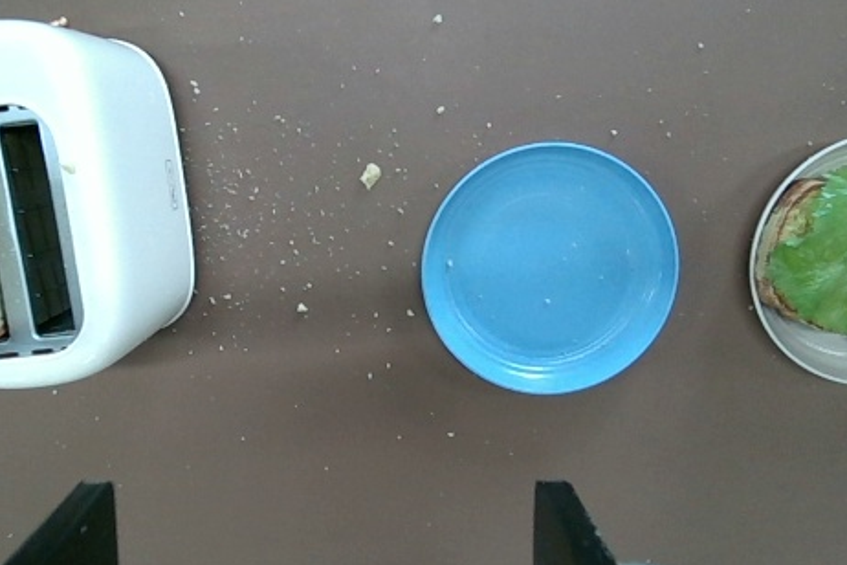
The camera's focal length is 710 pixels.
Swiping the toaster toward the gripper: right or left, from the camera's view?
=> Right
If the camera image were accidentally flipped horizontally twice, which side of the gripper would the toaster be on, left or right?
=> Left
